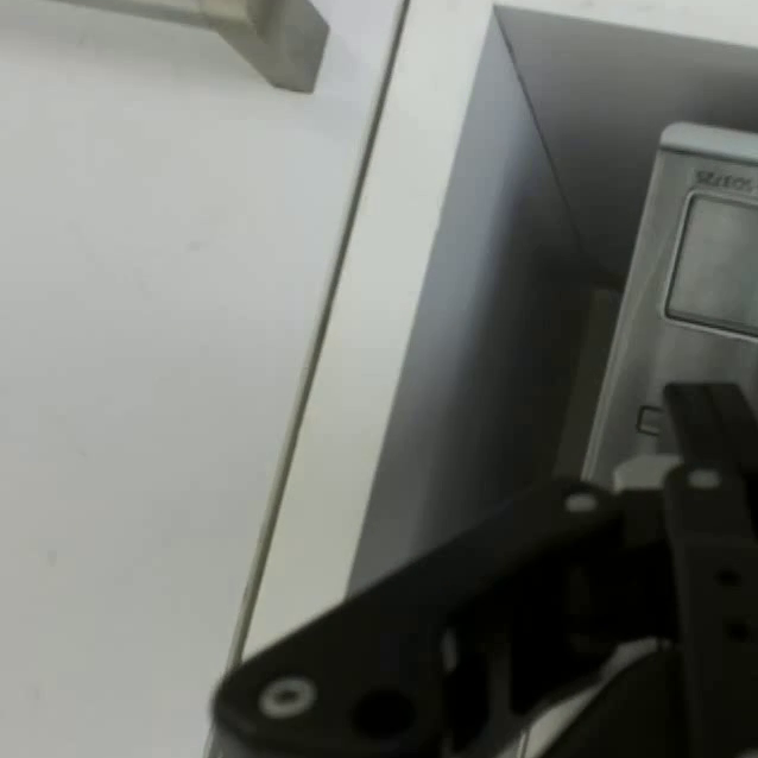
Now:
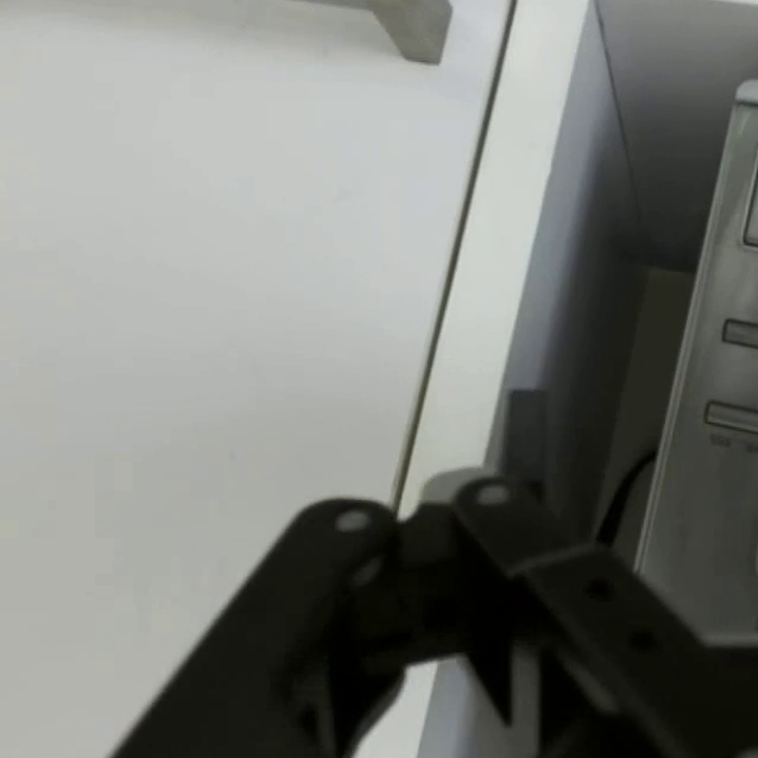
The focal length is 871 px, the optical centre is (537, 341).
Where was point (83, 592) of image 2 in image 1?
out of view
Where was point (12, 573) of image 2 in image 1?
out of view
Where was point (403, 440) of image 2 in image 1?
[259, 541]
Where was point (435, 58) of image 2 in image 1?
[307, 86]
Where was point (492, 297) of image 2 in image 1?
[367, 374]
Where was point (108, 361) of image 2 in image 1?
out of view
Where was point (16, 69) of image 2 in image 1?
out of view
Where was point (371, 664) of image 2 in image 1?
on the gripper
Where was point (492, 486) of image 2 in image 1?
on the gripper
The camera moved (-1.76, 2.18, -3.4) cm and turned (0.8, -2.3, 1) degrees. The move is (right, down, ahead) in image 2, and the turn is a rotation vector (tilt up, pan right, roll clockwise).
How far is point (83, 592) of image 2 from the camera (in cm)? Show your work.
Match in image 1: out of view, so can't triangulate
Depth by eye ≈ 23.4 cm
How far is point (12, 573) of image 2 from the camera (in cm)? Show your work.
Match in image 1: out of view, so can't triangulate
Depth by eye ≈ 23.7 cm
